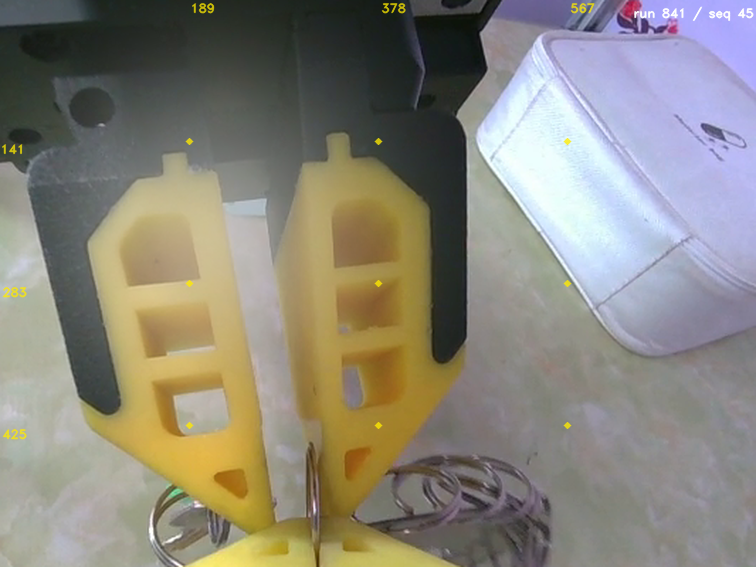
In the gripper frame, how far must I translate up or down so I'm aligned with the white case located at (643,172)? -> To line the gripper up with the white case located at (643,172) in its own frame, it must move 0.013 metres up.
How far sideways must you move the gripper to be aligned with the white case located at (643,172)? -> The arm's lateral step to align the jaws with the white case located at (643,172) is 0.227 metres right.
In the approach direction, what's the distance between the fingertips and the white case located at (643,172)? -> The forward distance from the fingertips along the tool axis to the white case located at (643,172) is 0.312 metres.
